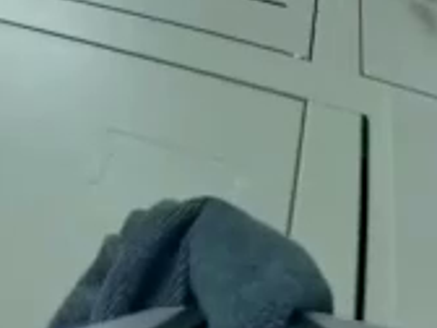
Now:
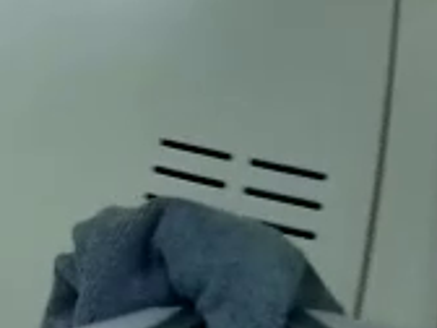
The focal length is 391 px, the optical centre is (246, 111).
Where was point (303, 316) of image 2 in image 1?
on the gripper
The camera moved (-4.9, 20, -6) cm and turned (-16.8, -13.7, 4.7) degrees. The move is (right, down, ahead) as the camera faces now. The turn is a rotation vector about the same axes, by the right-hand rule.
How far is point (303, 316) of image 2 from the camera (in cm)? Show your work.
Match in image 1: it moves with the camera, so can't triangulate
Estimated depth ≈ 9.9 cm
